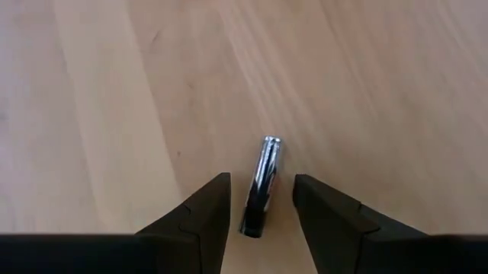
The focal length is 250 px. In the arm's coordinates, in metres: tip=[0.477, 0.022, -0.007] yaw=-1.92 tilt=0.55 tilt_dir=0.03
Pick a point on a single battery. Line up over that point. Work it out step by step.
Single battery: pixel (261, 186)
Where the gripper would land: (269, 182)
Error right in the picture ≈ -0.001 m
Error up in the picture ≈ -0.001 m
Picture right, in the arm's axes = (cos(yaw), sin(yaw)) = (cos(-1.92), sin(-1.92)) = (-0.342, -0.940)
Picture up, in the arm's axes = (-sin(yaw), cos(yaw)) = (0.940, -0.342)
Move = error right * picture right + error up * picture up = -0.001 * (-0.342, -0.940) + (-0.001) * (0.940, -0.342) = (-0.001, 0.001) m
Target = tip + move = (0.477, 0.022) + (-0.001, 0.001) = (0.476, 0.023) m
Distance to move = sqrt((-0.001)^2 + 0.001^2) = 0.001 m
Lined up before the move (within 0.02 m)? 0.001 < 0.02, so yes
